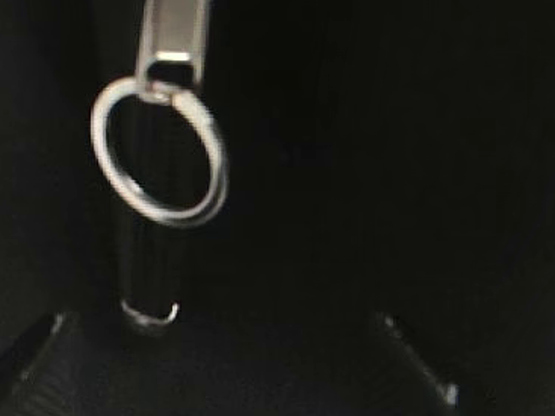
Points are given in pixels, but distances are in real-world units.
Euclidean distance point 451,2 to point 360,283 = 2 inches
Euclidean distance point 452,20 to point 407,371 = 3 inches
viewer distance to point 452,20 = 5 inches
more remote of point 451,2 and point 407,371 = Point 451,2
